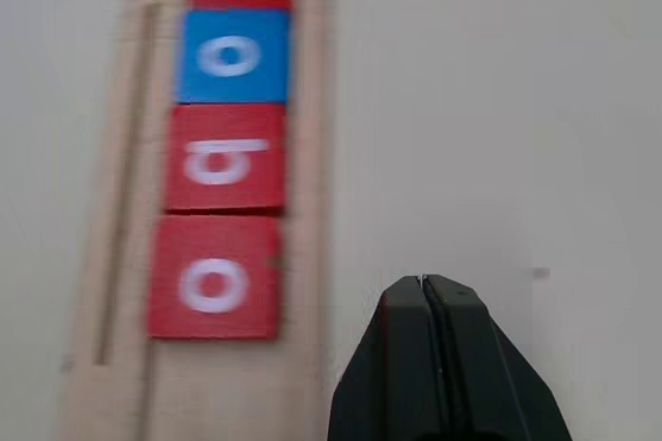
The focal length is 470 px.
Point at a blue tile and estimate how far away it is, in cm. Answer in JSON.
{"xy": [233, 57], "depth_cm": 14.0}
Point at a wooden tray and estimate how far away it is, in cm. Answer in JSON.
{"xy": [172, 423], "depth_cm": 11.3}
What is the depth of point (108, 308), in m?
0.120
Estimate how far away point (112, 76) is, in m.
0.139
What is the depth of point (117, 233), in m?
0.125
